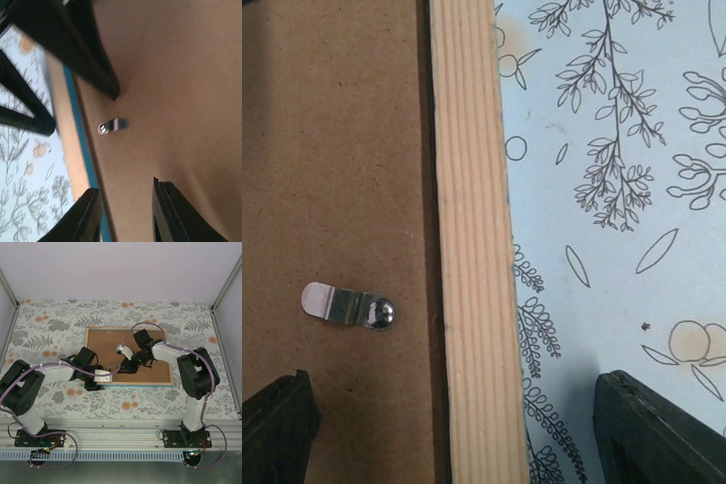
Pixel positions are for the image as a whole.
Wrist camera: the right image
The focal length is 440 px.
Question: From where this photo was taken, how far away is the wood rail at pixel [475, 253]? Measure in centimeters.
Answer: approx. 9.3 cm

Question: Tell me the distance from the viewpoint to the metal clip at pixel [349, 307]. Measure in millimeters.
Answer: approx. 97 mm

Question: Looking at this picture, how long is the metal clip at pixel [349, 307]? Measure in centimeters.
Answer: approx. 2.2 cm

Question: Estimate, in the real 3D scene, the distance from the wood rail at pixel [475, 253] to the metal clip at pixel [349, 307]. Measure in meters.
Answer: approx. 0.031 m

